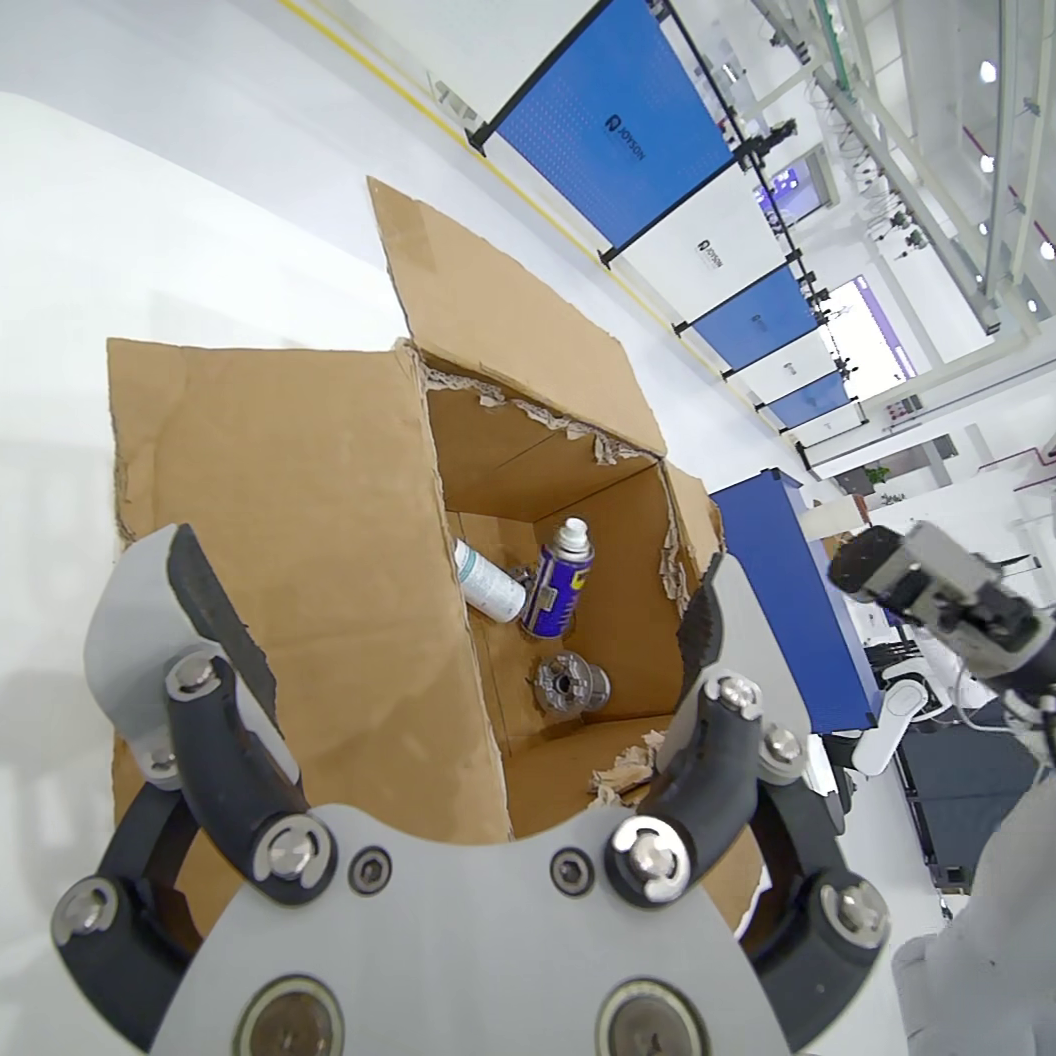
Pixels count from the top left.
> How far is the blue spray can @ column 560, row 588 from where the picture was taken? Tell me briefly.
Approximately 0.415 meters.
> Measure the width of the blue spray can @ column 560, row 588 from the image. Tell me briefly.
Maybe 0.042 meters.
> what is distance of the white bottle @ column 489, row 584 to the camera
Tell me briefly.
Somewhere near 0.392 meters.
